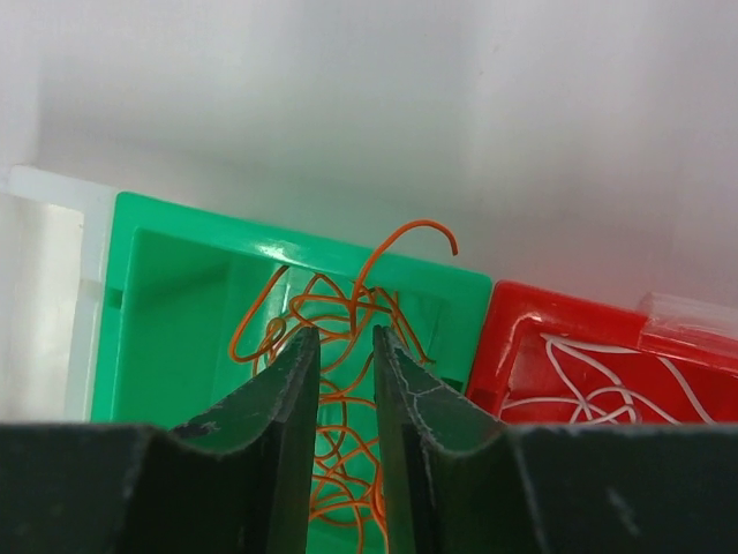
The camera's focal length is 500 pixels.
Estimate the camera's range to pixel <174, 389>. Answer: About 0.197 m
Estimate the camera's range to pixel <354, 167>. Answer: About 0.223 m
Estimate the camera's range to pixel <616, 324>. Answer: About 0.138 m
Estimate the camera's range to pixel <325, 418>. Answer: About 0.233 m
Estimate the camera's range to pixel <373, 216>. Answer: About 0.224 m
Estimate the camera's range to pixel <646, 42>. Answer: About 0.198 m
